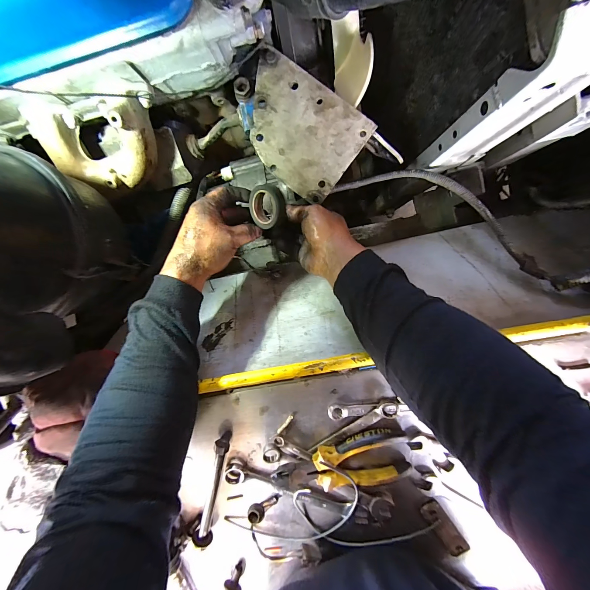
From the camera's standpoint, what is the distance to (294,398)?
329 mm

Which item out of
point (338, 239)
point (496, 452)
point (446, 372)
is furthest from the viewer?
point (338, 239)

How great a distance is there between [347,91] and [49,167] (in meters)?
0.424

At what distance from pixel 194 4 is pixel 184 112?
0.153 meters

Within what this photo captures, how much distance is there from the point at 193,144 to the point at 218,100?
8.0cm

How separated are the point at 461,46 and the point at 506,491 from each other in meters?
0.431

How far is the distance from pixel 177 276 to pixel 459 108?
1.274ft

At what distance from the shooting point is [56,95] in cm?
37.2

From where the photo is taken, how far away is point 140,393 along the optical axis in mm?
266

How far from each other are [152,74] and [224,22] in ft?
0.394

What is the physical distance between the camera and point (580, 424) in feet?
0.578

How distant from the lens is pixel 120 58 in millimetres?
337

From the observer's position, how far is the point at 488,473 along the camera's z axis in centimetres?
19.9

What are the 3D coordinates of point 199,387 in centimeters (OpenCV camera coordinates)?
(-11.4, 10.9, 32.5)

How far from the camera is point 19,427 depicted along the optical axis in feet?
1.111

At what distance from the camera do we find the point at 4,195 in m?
0.268

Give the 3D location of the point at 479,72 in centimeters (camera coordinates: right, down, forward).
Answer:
(19.4, -23.3, 28.7)

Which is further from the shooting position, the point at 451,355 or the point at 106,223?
the point at 106,223

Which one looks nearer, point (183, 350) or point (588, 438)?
point (588, 438)

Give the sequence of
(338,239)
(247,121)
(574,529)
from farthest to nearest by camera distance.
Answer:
1. (247,121)
2. (338,239)
3. (574,529)

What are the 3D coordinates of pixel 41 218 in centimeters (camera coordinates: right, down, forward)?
(-28.1, -8.4, 30.4)

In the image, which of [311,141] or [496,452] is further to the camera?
[311,141]

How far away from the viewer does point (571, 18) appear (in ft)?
0.632
